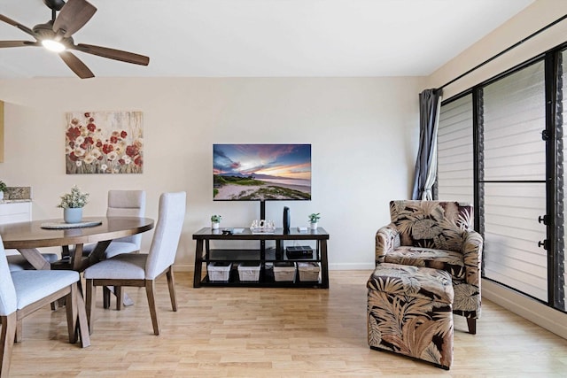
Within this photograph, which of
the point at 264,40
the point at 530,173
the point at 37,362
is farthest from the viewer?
the point at 264,40

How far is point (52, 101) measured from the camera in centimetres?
379

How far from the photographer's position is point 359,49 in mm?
3080

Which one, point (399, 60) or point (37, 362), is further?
point (399, 60)

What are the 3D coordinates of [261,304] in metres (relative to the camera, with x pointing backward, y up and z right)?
(-2.76, -1.02, -0.19)

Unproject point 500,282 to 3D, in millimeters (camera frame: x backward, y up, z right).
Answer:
(-2771, -833, 1922)

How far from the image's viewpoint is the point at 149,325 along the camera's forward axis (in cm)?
233

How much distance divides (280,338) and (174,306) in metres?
0.99

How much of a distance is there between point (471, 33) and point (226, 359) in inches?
129

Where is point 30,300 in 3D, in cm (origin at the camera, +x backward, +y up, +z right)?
(-167, -60, -135)

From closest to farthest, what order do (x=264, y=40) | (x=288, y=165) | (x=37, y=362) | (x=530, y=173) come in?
(x=37, y=362) → (x=530, y=173) → (x=264, y=40) → (x=288, y=165)

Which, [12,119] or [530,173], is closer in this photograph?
[530,173]

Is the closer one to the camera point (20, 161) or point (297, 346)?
point (297, 346)

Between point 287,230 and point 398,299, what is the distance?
1.64 metres

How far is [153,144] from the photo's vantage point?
12.5ft

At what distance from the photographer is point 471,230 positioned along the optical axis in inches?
102

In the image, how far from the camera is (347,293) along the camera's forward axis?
9.95ft

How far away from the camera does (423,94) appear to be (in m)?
3.68

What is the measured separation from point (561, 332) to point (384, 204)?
202 cm

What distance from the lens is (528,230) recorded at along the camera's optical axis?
2.46 meters

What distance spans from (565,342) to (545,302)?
29 centimetres

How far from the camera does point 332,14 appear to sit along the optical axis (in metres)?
2.45

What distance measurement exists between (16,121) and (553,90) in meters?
5.35
